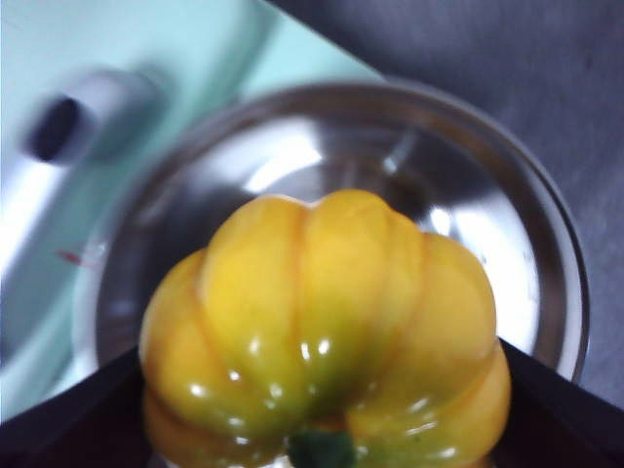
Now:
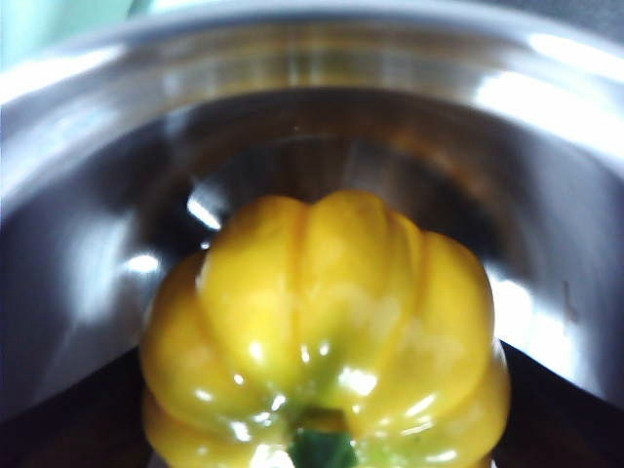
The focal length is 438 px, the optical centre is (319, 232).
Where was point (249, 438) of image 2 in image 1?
moved
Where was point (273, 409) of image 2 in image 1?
moved
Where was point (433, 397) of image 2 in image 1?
moved
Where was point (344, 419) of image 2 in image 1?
moved
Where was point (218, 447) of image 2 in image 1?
moved
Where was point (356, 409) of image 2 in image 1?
moved
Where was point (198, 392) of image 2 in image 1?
moved
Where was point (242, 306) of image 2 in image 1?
moved
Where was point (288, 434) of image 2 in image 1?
moved
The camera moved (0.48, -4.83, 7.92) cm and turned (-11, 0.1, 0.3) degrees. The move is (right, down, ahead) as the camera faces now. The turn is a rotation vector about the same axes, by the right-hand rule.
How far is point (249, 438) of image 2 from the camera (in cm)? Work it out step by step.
In image 1: it moved, so can't triangulate
Depth ≈ 7.5 cm
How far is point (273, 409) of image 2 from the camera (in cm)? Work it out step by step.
In image 1: it moved, so can't triangulate
Depth ≈ 7.3 cm
